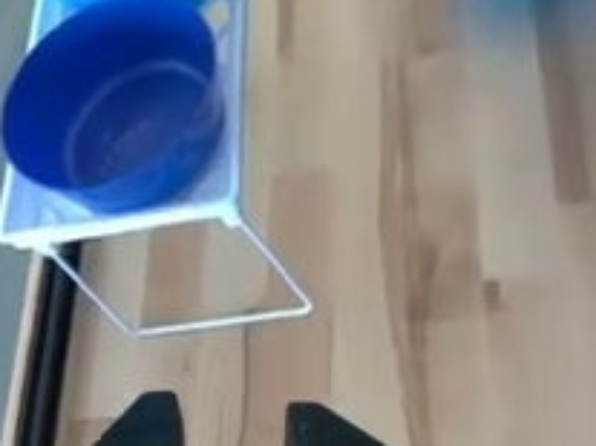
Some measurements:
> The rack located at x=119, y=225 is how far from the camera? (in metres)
About 0.46 m.
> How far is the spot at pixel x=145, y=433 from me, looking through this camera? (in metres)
Roughly 0.09 m.
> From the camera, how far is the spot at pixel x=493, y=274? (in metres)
It's roughly 0.56 m from the lens.
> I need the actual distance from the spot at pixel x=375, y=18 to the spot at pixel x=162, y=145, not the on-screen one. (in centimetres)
I get 25 cm.
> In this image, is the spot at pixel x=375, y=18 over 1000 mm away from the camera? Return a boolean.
False
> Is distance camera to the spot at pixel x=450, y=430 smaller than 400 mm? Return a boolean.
False
